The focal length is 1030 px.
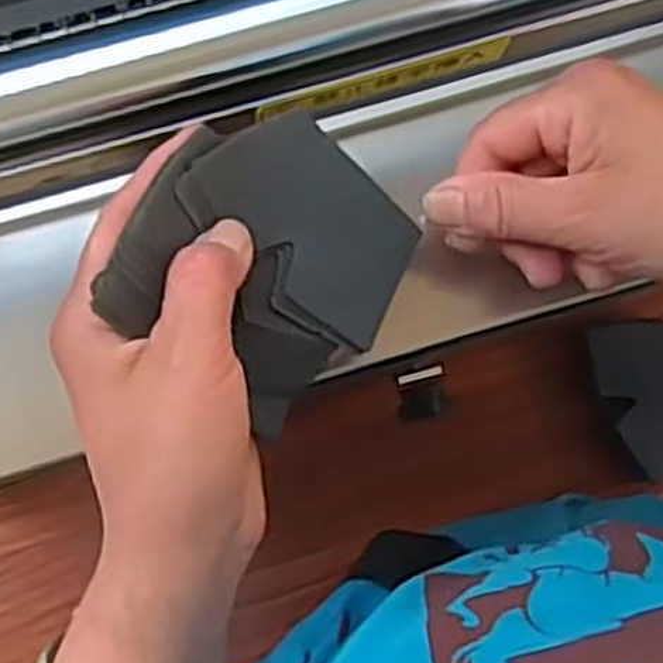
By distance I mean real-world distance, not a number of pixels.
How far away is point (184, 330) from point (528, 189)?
0.123m

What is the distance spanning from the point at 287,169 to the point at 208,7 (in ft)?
0.436

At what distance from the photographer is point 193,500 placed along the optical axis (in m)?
0.307

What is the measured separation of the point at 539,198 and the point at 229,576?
0.508 ft

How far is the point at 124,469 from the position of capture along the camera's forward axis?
0.310 metres

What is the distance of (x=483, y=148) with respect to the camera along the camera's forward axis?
35.7 centimetres

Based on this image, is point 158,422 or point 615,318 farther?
point 615,318

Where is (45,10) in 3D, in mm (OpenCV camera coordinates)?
(-135, -151, 464)

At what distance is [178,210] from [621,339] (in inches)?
12.89

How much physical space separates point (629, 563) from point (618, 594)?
0.030 m

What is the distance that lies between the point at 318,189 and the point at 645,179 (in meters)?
0.108

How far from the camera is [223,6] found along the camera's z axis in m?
0.442

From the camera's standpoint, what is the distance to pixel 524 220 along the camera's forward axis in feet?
1.123

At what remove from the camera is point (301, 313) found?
1.148 feet

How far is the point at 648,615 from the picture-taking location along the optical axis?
28.8 centimetres

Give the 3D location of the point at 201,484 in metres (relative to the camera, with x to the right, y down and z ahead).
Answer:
(-0.038, 0.044, 0.307)

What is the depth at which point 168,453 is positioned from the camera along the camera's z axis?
0.997 ft

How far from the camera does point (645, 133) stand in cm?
32.2

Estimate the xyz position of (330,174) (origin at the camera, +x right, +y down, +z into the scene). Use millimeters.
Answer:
(0, -56, 359)
